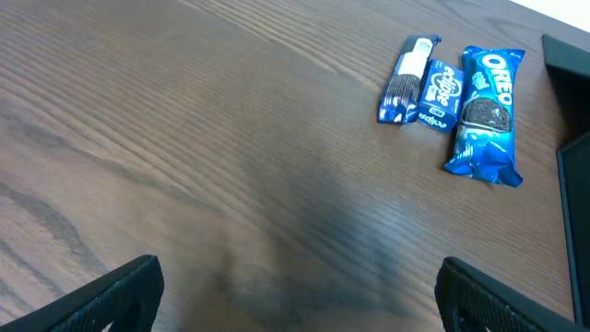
Cropping slivers off the image's upper edge, which object is lost sooner, the blue Eclipse gum pack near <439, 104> or the Oreo packet near <482, 160>? -> The blue Eclipse gum pack
Suppose I mirror this picture across its horizontal axis. Would the blue Eclipse gum pack then appear on the left or right? -> Right
Is the blue Eclipse gum pack closer to the image's right edge than to its left edge? -> Yes
A crop window starts centred on the image; to move it farther from the bar packet near <398, 112>, should it slide left or right? -> Left
If a vertical line through the gripper splits the frame and I delete the piece lacking the bar packet near <398, 112>, is it the right or left piece that gets deleted? -> Left
